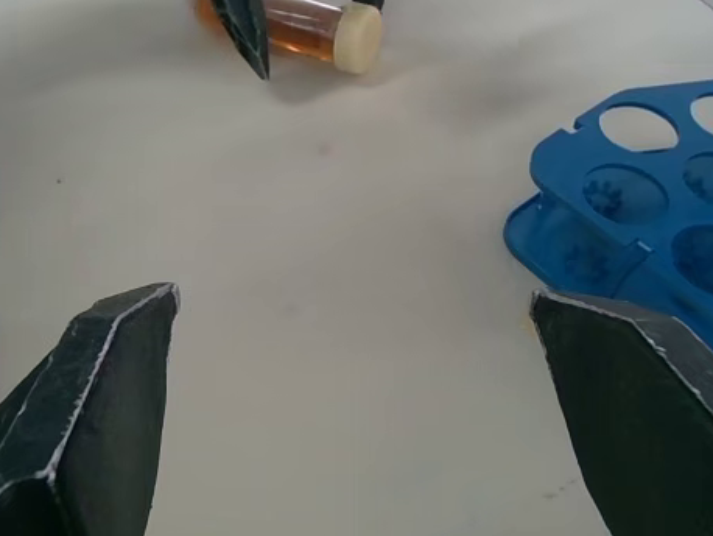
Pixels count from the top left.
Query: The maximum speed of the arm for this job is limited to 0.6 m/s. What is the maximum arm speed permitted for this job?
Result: 0.6 m/s
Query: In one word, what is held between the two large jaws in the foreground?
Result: Nothing
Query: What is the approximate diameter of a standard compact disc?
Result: About 12 centimetres
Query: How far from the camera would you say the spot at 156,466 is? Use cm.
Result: 8.6
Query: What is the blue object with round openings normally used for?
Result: Holding tubes or vials upright
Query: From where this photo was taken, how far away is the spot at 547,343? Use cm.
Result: 10.0
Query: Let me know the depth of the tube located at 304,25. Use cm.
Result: 30.3
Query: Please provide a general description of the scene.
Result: A plain, pale work surface is viewed from above, with two dark gripper jaws entering from the lower left and lower right. A blue rack with round holes stands at the right, and a capped transparent tube containing amber-coloured liquid lies near the top. Dark, pointed parts of what may be another gripper appear beside the tube.
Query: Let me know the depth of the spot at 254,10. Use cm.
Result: 27.1
